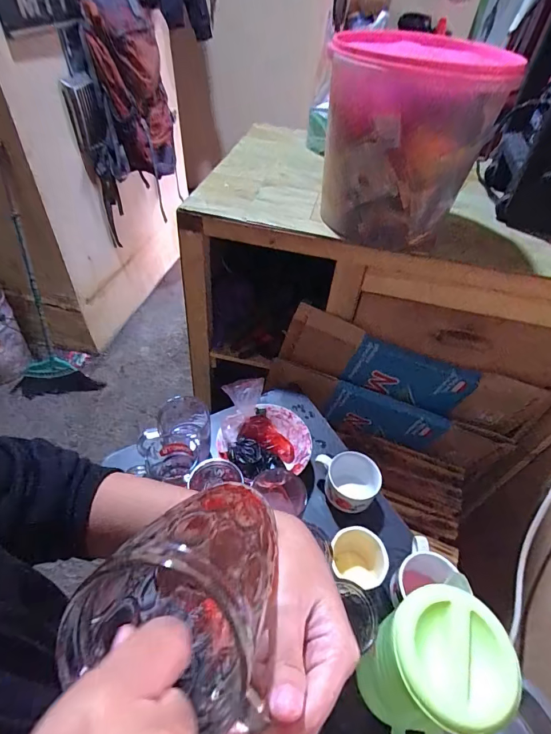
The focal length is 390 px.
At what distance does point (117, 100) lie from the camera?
1.669 meters

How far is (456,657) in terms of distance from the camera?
349mm

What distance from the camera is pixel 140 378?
1.760m

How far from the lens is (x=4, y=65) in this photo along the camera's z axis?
1357mm

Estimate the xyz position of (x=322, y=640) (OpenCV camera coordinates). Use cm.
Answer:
(2.5, 14.7, 21.0)

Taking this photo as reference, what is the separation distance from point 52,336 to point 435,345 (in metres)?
1.686

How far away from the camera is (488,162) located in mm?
899

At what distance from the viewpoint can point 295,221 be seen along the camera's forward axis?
26.91 inches

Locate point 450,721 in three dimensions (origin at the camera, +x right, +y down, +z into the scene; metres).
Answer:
(0.144, 0.293, 0.323)

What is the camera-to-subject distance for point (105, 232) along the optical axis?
1737 millimetres

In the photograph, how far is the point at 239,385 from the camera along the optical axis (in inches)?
25.71

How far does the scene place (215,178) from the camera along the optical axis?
2.591ft

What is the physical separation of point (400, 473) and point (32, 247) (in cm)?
165.6

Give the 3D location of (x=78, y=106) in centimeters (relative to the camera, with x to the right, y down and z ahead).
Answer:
(-82.9, -109.6, 164.6)

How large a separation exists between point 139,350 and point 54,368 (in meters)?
0.361

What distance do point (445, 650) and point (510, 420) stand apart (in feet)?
1.906

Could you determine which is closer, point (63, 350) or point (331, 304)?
point (331, 304)

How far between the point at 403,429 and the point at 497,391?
201mm

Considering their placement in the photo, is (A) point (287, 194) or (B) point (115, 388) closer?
(A) point (287, 194)

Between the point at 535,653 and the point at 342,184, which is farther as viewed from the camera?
the point at 535,653

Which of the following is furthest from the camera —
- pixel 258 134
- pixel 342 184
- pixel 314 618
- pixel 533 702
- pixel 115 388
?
pixel 115 388

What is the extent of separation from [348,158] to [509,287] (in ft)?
1.109

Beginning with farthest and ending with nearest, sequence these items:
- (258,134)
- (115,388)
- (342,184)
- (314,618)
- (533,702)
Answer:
(115,388) > (258,134) > (342,184) > (533,702) > (314,618)
